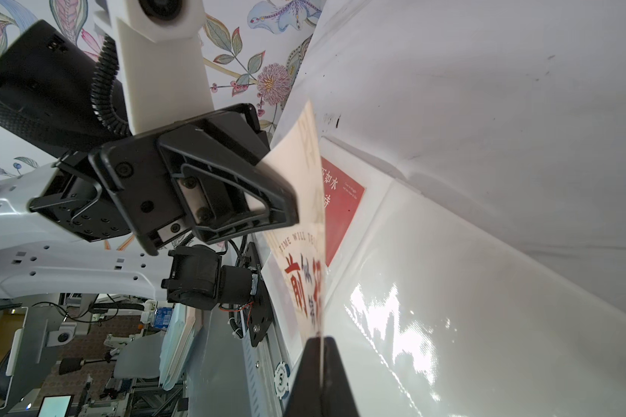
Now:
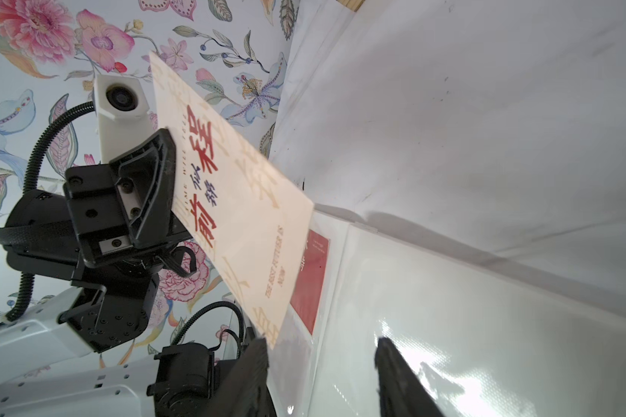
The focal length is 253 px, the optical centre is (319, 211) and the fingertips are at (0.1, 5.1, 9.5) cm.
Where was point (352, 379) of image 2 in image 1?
[366, 312]
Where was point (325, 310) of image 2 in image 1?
[349, 250]
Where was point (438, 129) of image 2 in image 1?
[521, 113]
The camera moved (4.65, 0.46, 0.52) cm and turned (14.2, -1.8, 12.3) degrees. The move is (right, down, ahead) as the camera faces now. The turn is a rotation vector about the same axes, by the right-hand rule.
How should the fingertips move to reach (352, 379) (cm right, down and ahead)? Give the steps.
Same point in image 1: (366, 312)
Lens distortion: small
Without the rotation = (366, 312) rotated by (-14.2, 1.8, -12.3) degrees = (412, 379)
Disparity in x = 412 − 352 = 60 px
Pixels from centre = 412 − 319 = 93 px
Depth = (focal length × move right − pixels from centre × move ahead) / disparity = (253 × 4.65 − 93 × 0.52) / 60 = (1176.45 − 48.36) / 60 = 1128.09 / 60 = 18.8 cm
Right of the camera ≈ 2.5 cm
Down from the camera ≈ 11.7 cm
From the fingertips = (right, down, depth) − fingertips = (2.5, 11.7, 18.8) − (0.1, 5.1, 9.5) = (2.4, 6.6, 9.3) cm
Between the fingers? no
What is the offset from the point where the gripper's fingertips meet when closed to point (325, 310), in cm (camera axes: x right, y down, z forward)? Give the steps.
Same point in image 1: (349, 250)
Lens distortion: small
Without the rotation = (349, 250) rotated by (-14.2, 1.8, -12.3) degrees = (375, 309)
Disparity in x = 375 − 325 = 50 px
Pixels from centre = 375 − 319 = 56 px
Depth = (focal length × move right − pixels from centre × move ahead) / disparity = (253 × 4.65 − 56 × 0.52) / 50 = (1176.45 − 29.12) / 50 = 1147.33 / 50 = 22.9 cm
Right of the camera ≈ 0.6 cm
Down from the camera ≈ 8.4 cm
From the fingertips = (right, down, depth) − fingertips = (0.6, 8.4, 22.9) − (0.1, 5.1, 9.5) = (0.5, 3.3, 13.4) cm
Between the fingers? no
